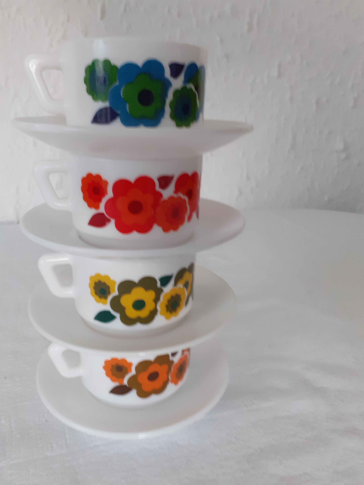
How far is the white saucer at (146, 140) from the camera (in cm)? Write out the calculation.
Edge pixels: (12, 122), (252, 128)
True size ≈ 14.6 cm
Size in pixels = √((252 − 12)² + (128 − 122)²) = 240 px
Focal length ≈ 380 px
Distance from the camera = focal length × true size / size in pixels = 380 × 14.6 / 240 = 23.1 cm
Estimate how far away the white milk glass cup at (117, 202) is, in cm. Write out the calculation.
Edge pixels: (36, 181), (200, 183)
True size ≈ 10.5 cm
Size in pixels = √((200 − 36)² + (183 − 181)²) = 164 px
Distance from the camera = focal length × true size / size in pixels = 380 × 10.5 / 164 = 24.3 cm
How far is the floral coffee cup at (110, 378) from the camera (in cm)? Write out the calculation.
Edge pixels: (48, 354), (190, 359)
True size ≈ 10.3 cm
Size in pixels = √((190 − 48)² + (359 − 354)²) = 142 px
Distance from the camera = focal length × true size / size in pixels = 380 × 10.3 / 142 = 27.6 cm
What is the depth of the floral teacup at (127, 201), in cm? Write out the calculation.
Edge pixels: (35, 180), (200, 181)
True size ≈ 10.5 cm
Size in pixels = √((200 − 35)² + (181 − 180)²) = 165 px
Distance from the camera = focal length × true size / size in pixels = 380 × 10.5 / 165 = 24.2 cm
